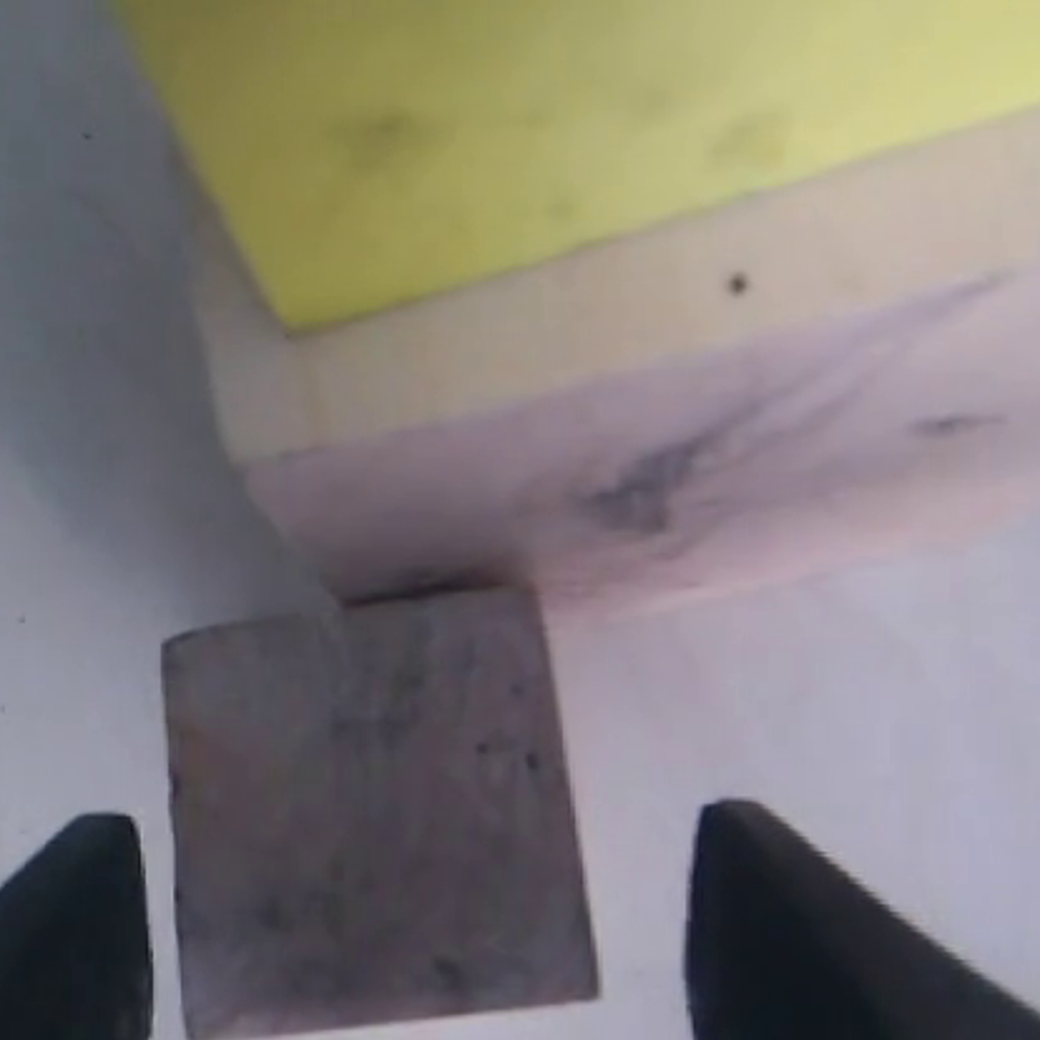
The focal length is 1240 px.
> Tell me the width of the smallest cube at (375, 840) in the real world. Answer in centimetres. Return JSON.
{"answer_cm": 3.8}
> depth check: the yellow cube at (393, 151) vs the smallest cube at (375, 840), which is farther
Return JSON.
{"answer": "smallest cube"}
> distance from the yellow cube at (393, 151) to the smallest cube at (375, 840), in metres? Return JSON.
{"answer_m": 0.067}
